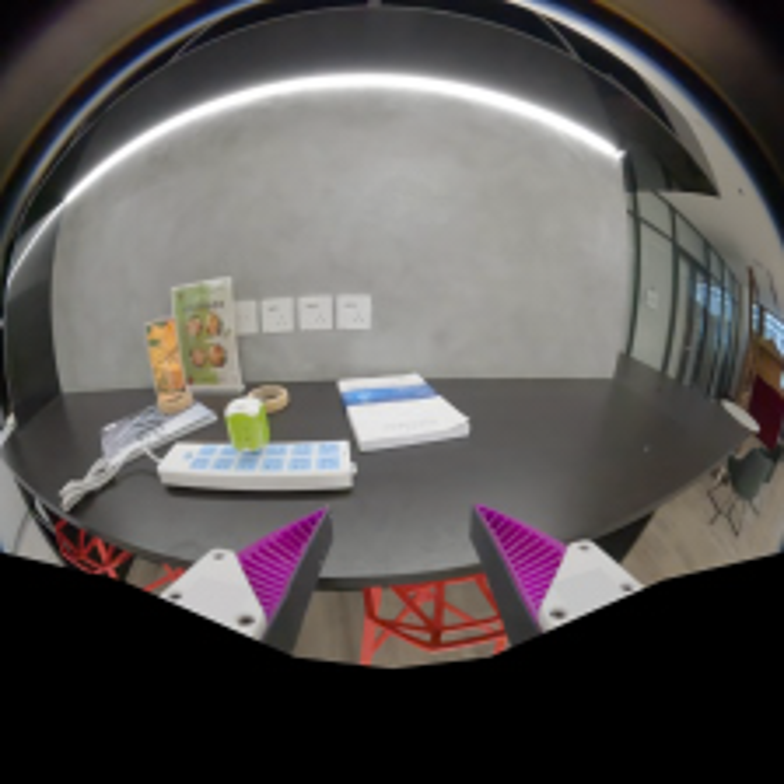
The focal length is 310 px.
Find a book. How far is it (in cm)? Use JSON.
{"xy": [404, 411], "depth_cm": 63.0}
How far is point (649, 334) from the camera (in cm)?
155.2
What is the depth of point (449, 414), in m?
0.612
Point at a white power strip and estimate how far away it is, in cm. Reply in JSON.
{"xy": [257, 467], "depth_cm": 41.0}
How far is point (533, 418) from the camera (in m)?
0.644
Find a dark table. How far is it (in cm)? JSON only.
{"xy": [526, 456], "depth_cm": 50.7}
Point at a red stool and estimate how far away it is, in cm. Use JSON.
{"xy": [432, 635], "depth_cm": 42.1}
